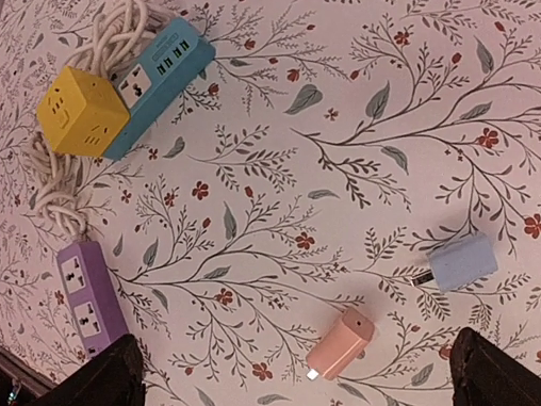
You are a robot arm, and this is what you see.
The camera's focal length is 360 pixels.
Pushing it away from the image centre, which direction does the yellow-and-teal cube socket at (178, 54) go: left or right?
Left
If a tape measure were stretched from the pink plug to the yellow-and-teal cube socket, which way would it unroll in the image, right or left?
Left
If the image is read out row by row starting from the top, is the pink plug reached before the yellow-and-teal cube socket?
No
